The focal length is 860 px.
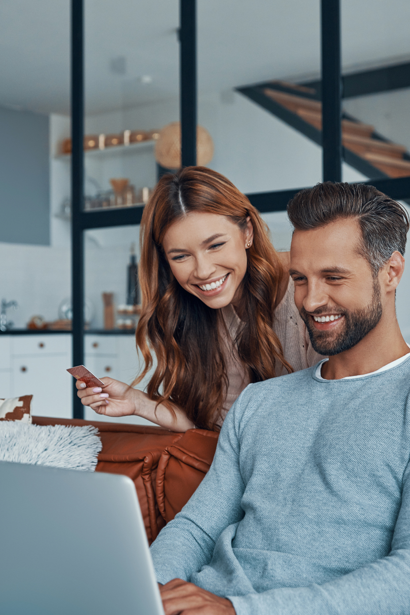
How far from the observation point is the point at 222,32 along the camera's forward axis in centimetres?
336

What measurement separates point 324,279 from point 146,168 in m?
2.50

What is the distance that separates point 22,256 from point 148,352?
477cm

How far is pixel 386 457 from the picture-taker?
129 cm

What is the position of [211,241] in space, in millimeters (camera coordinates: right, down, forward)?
(14, -142, 1875)

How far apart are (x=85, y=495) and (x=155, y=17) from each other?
10.0 ft

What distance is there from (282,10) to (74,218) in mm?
1274

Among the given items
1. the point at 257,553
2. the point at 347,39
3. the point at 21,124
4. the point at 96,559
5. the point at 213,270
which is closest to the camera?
the point at 96,559

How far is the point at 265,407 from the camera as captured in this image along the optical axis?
1.53 m

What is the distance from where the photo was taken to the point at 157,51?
12.2 ft

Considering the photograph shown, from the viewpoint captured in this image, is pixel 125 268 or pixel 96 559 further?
pixel 125 268

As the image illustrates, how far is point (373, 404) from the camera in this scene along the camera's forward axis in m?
1.36

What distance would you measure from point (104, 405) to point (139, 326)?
0.67 feet

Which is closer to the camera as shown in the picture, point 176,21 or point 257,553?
point 257,553

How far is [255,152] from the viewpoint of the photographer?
338 centimetres

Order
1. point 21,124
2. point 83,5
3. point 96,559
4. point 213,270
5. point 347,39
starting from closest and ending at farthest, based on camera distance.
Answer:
point 96,559
point 213,270
point 347,39
point 83,5
point 21,124

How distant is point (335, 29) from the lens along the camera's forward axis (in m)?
2.98

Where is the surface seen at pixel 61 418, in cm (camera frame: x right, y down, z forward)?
(-38, 29, 230)

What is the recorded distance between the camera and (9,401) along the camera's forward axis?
2.24 metres

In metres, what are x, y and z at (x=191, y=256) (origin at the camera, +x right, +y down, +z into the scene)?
(-0.03, -0.11, 1.88)

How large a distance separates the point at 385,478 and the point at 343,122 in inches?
79.0

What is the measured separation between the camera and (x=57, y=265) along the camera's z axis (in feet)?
22.3

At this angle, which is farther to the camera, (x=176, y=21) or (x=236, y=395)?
(x=176, y=21)
